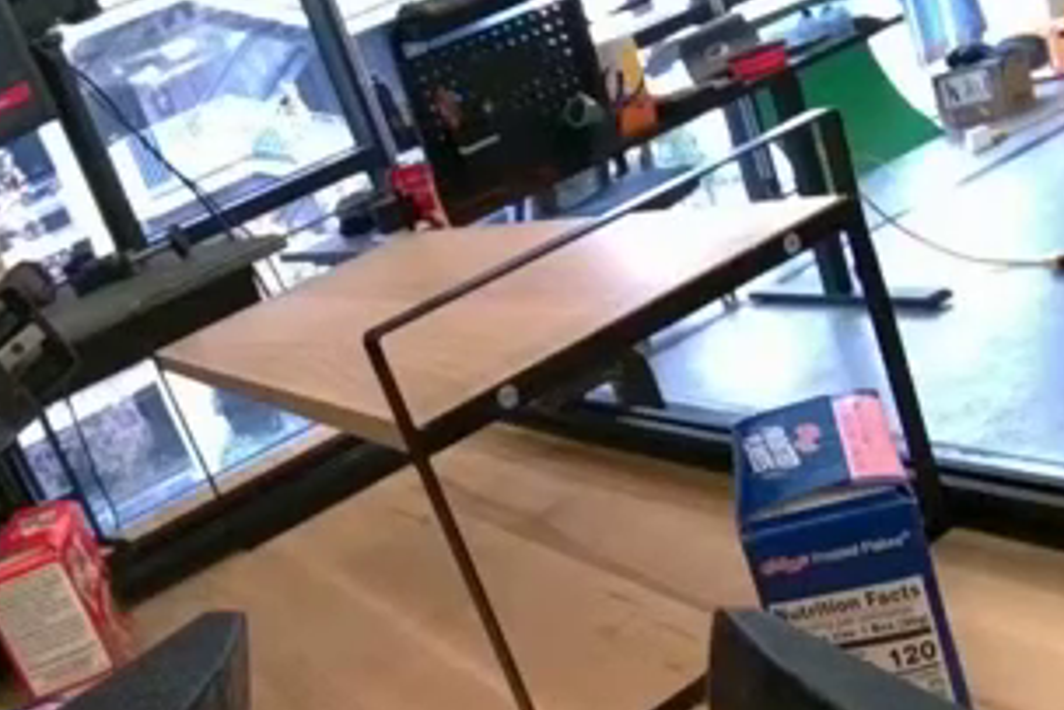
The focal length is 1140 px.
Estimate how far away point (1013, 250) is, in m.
3.261
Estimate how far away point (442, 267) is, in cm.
60.6
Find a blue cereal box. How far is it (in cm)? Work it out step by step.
Location: (834, 540)
Opposite edges: (756, 587), (926, 542)
Size in the image = √((926 − 756)² + (587 − 542)²) = 176 px
Real size ≈ 4.0 cm
Depth = focal length × real size ÷ size in the image = 1140 × 4.0 ÷ 176 = 25.9 cm
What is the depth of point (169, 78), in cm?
345.6
